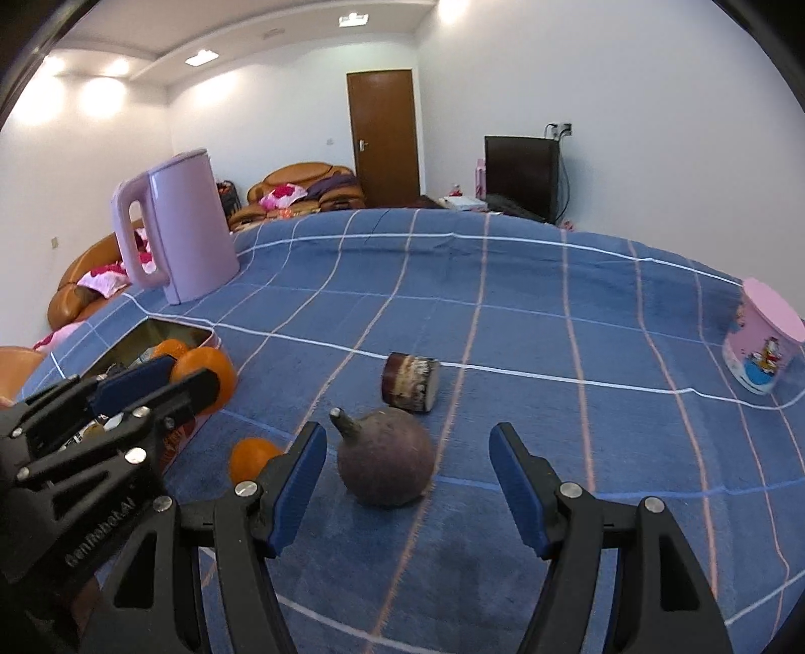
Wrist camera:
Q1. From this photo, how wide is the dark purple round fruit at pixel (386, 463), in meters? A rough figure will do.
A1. 0.05

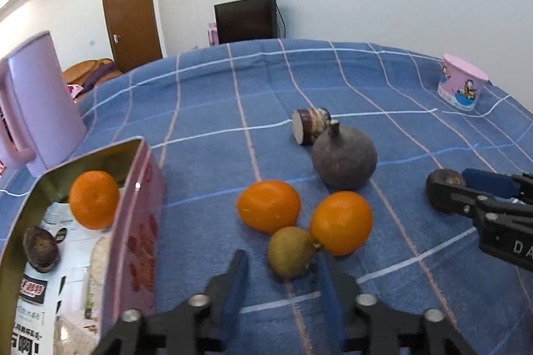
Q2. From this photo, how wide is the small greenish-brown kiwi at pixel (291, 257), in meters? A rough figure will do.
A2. 0.03

